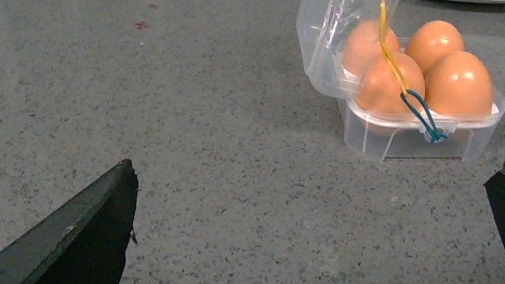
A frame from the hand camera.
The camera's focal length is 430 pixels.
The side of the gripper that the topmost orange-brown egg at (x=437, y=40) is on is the right.
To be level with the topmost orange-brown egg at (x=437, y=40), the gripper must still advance 190 millimeters.
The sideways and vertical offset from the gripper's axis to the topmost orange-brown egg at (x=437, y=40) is 102 millimeters to the right and 50 millimeters down.
